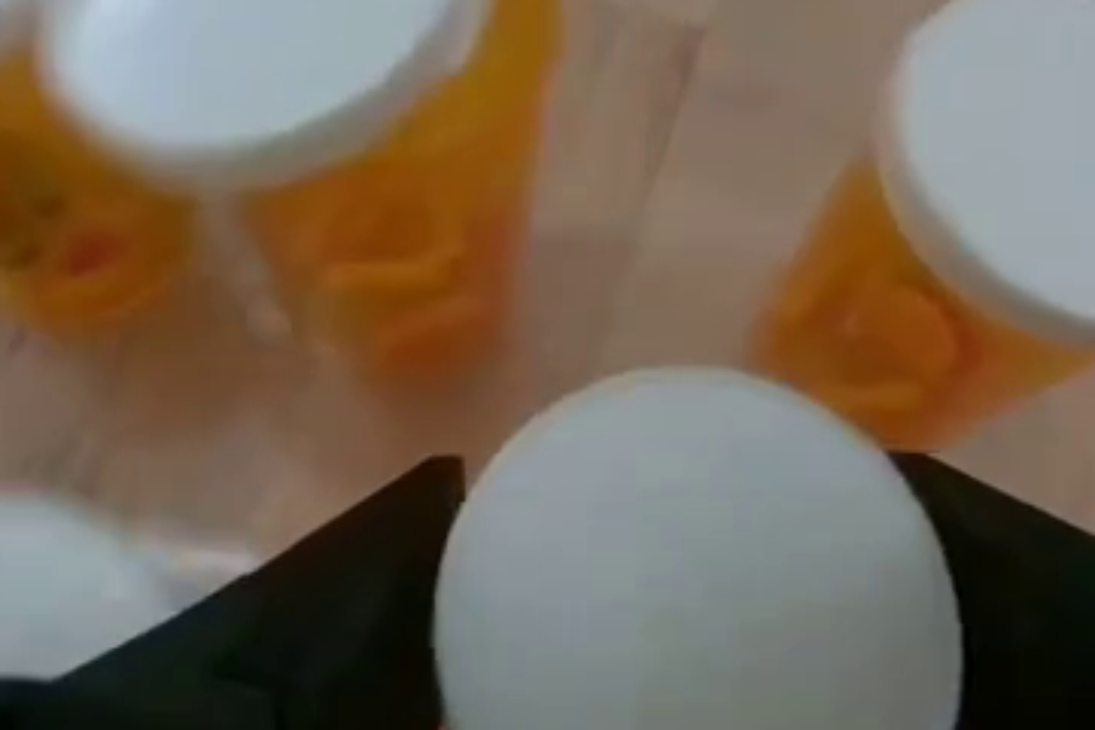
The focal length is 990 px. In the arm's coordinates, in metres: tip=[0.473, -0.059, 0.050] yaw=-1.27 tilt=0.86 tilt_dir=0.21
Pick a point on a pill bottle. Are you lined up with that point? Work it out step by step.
Pill bottle: pixel (701, 655)
Going straight down, the gripper lands at: (686, 502)
Offset right in the image ≈ -0.003 m
Offset up in the image ≈ -0.021 m
Image right, in the arm's axes = (cos(yaw), sin(yaw)) = (cos(-1.27), sin(-1.27)) = (0.296, -0.955)
Image up, in the arm's axes = (-sin(yaw), cos(yaw)) = (0.955, 0.296)
Move = offset right · image right + offset up · image up = -0.003 · (0.296, -0.955) + (-0.021) · (0.955, 0.296) = (-0.021, -0.003) m
Goal = tip + move = (0.473, -0.059) + (-0.021, -0.003) = (0.452, -0.062) m
Distance to move = √((-0.021)² + (-0.003)²) = 0.021 m
Lined up (within 0.02 m)? 0.021 ≥ 0.02, so no
